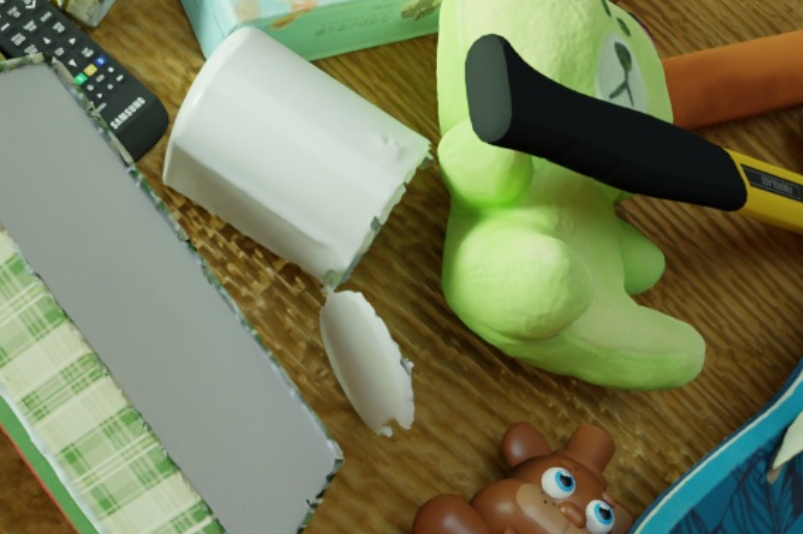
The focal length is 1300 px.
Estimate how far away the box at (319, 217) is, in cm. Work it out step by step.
Edges: (175, 116), (415, 407)
True span ≈ 15.8 cm
Span in pixels = √((415 - 175)² + (407 - 116)²) = 377 px
Depth = focal length × true span / span in pixels = 1300 × 15.8 / 377 = 54.5 cm
